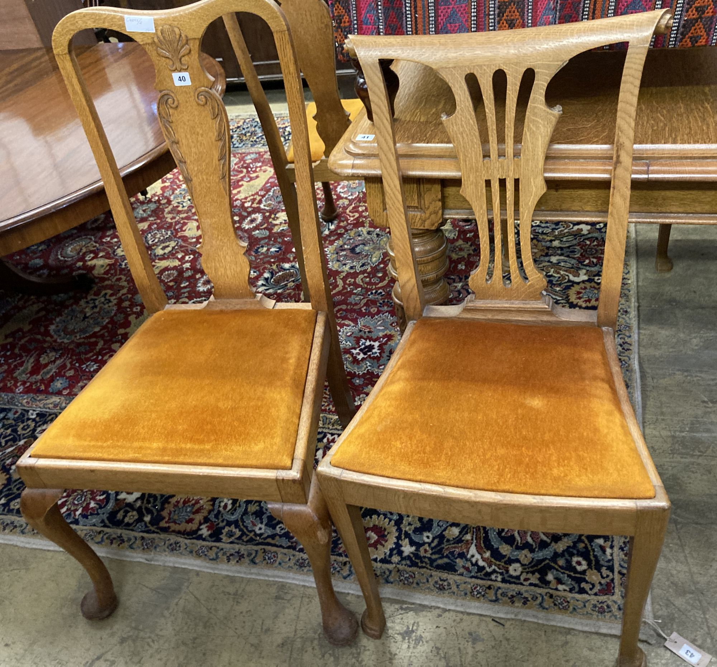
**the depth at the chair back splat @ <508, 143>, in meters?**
~1.46 metres.

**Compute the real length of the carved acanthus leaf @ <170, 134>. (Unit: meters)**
~0.18 metres.

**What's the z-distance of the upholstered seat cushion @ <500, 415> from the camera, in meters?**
~1.43 metres.

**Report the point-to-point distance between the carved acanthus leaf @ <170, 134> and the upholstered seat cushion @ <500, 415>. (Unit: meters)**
~0.73 metres.

